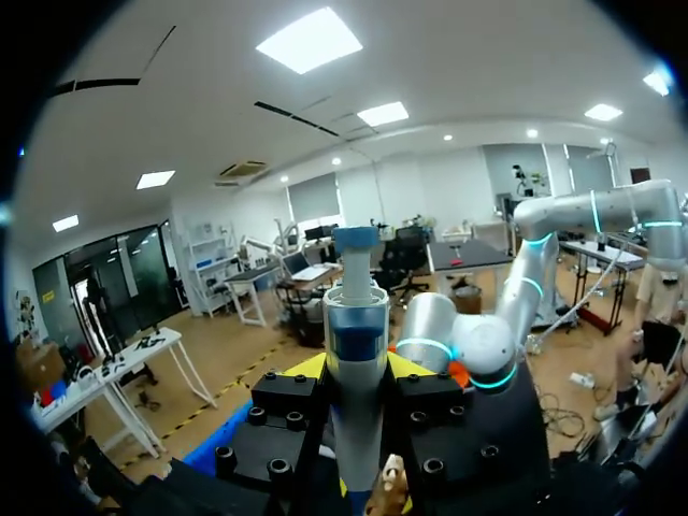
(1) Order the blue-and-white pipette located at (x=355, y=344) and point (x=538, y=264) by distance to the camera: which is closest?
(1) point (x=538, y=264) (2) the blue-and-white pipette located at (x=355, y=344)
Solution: 2
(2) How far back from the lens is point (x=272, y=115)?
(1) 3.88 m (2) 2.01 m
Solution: 2
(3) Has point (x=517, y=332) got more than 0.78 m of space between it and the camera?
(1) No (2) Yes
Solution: 1
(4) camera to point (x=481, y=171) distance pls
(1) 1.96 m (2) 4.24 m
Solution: 2
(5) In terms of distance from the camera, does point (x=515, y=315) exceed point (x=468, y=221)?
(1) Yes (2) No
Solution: 2
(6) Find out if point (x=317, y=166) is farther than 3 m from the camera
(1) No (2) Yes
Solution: 2
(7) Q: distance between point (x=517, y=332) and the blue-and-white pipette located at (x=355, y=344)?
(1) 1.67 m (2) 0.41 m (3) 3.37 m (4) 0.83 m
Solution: 2
